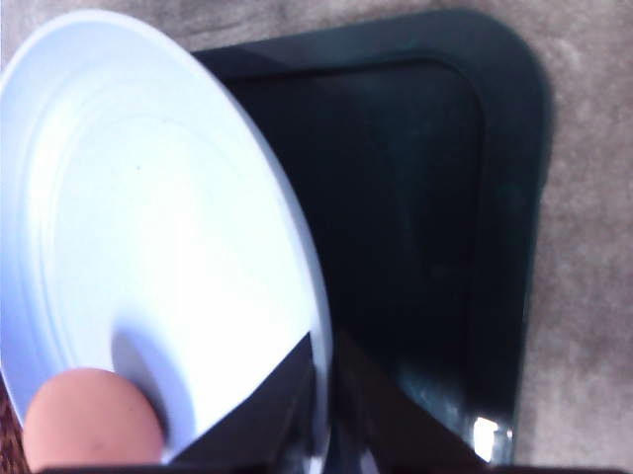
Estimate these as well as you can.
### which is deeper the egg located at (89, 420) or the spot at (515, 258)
The egg located at (89, 420) is farther.

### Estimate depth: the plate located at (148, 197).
It's 16.4 cm away.

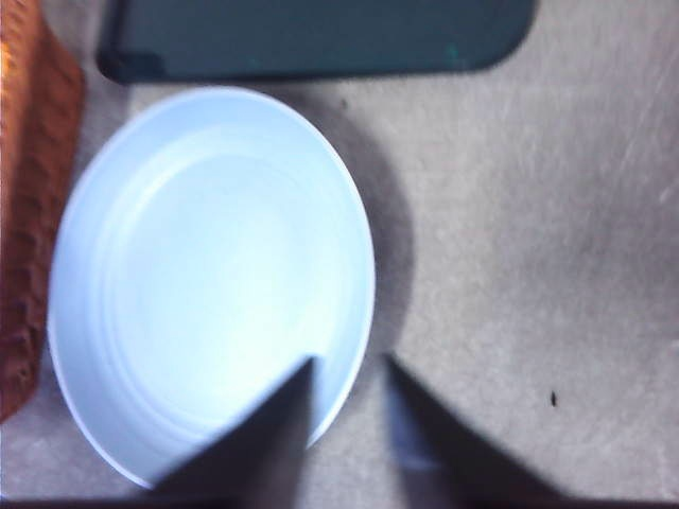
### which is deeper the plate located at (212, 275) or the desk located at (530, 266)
The plate is farther.

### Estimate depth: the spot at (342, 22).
It's 24.2 cm away.

